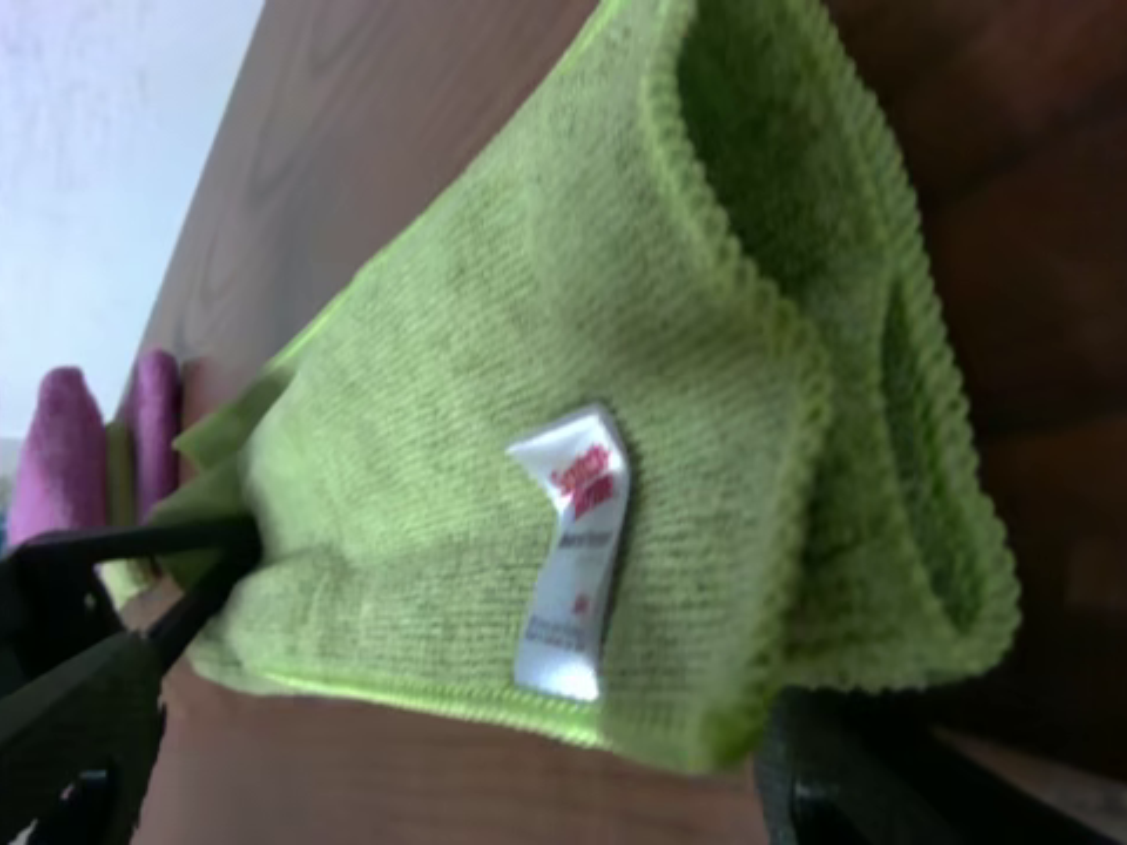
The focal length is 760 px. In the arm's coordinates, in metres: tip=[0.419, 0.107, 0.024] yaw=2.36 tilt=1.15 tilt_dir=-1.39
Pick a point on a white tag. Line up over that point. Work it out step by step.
White tag: at (574, 458)
Going straight down, the gripper lands at: (558, 685)
Error right in the picture ≈ -0.002 m
Error up in the picture ≈ 0.030 m
Picture right, in the arm's axes = (cos(yaw), sin(yaw)) = (cos(2.36), sin(2.36)) = (-0.710, 0.704)
Picture up, in the arm's axes = (-sin(yaw), cos(yaw)) = (-0.704, -0.710)
Move = error right × picture right + error up × picture up = -0.002 × (-0.710, 0.704) + 0.030 × (-0.704, -0.710) = (-0.020, -0.023) m
New position = tip + move = (0.419, 0.107) + (-0.020, -0.023) = (0.399, 0.084) m
Length of the move = √((-0.020)² + (-0.023)²) = 0.030 m
Lined up before moving (within 0.02 m)? 0.030 ≥ 0.02, so no
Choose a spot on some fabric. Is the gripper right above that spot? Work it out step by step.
Fabric: at (663, 261)
Going straight down, the gripper lands at: (558, 685)
Error right in the picture ≈ 0.024 m
Error up in the picture ≈ 0.051 m
Picture right, in the arm's axes = (cos(yaw), sin(yaw)) = (cos(2.36), sin(2.36)) = (-0.710, 0.704)
Picture up, in the arm's axes = (-sin(yaw), cos(yaw)) = (-0.704, -0.710)
Move = error right × picture right + error up × picture up = 0.024 × (-0.710, 0.704) + 0.051 × (-0.704, -0.710) = (-0.053, -0.019) m
New position = tip + move = (0.419, 0.107) + (-0.053, -0.019) = (0.366, 0.088) m
Length of the move = √((-0.053)² + (-0.019)²) = 0.056 m
Lined up (within 0.02 m)? 0.056 ≥ 0.02, so no
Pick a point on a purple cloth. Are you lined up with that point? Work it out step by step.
Purple cloth: at (57, 503)
Going straight down, the gripper lands at: (558, 685)
Error right in the picture ≈ -0.438 m
Error up in the picture ≈ 0.026 m
Picture right, in the arm's axes = (cos(yaw), sin(yaw)) = (cos(2.36), sin(2.36)) = (-0.710, 0.704)
Picture up, in the arm's axes = (-sin(yaw), cos(yaw)) = (-0.704, -0.710)
Move = error right × picture right + error up × picture up = -0.438 × (-0.710, 0.704) + 0.026 × (-0.704, -0.710) = (0.293, -0.327) m
New position = tip + move = (0.419, 0.107) + (0.293, -0.327) = (0.712, -0.220) m
Length of the move = √(0.293² + (-0.327)²) = 0.439 m
Lined up (within 0.02 m)? 0.439 ≥ 0.02, so no
